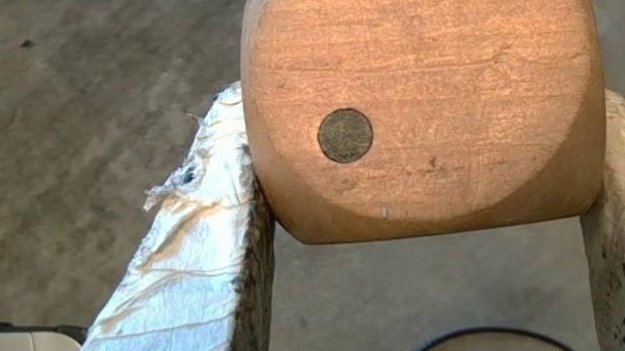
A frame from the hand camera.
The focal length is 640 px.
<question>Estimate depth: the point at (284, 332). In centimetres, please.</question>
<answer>About 66.2 centimetres</answer>
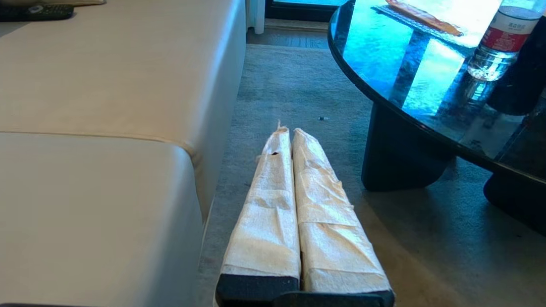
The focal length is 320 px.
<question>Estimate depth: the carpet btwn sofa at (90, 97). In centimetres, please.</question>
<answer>About 53.6 centimetres</answer>
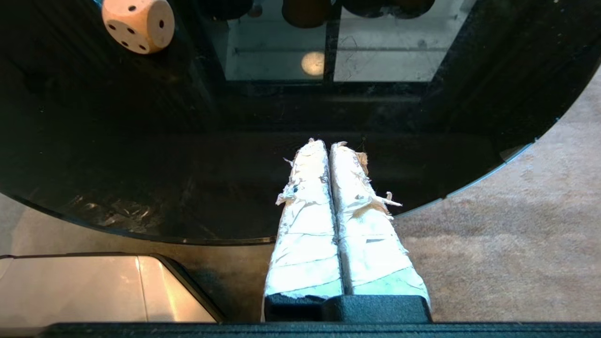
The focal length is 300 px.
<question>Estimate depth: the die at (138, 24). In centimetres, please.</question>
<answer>About 28.6 centimetres</answer>
